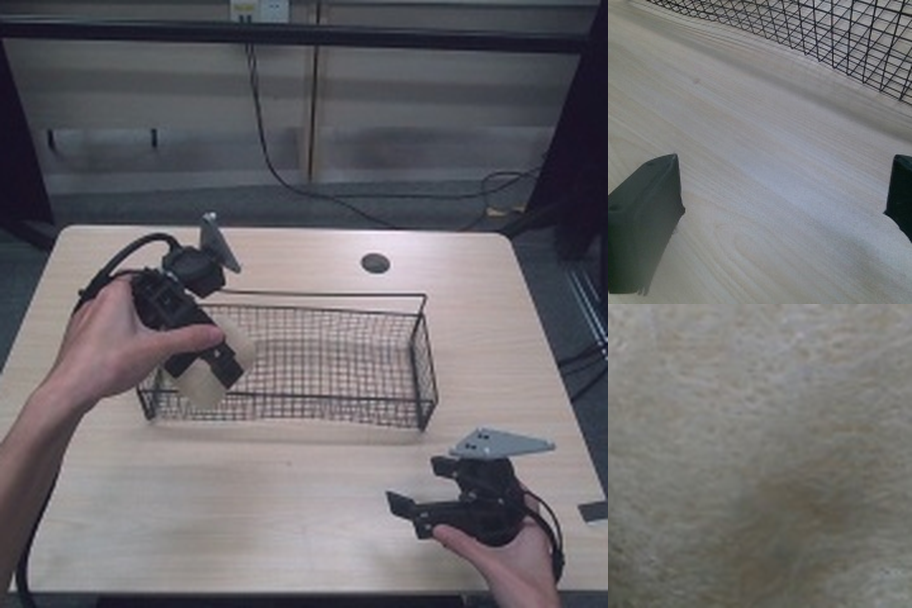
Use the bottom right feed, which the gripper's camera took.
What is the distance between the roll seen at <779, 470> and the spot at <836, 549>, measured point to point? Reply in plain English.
The distance of the roll seen at <779, 470> from the spot at <836, 549> is about 1.2cm.

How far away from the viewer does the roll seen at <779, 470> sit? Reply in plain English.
In this image, the depth of the roll seen at <779, 470> is roughly 7.0cm.

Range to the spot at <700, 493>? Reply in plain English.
In camera coordinates, the spot at <700, 493> has a depth of 7.0cm.

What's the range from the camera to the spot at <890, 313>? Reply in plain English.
From the viewpoint of this photo, the spot at <890, 313> is 6.8cm away.

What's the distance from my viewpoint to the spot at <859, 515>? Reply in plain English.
In this image, the depth of the spot at <859, 515> is roughly 7.3cm.

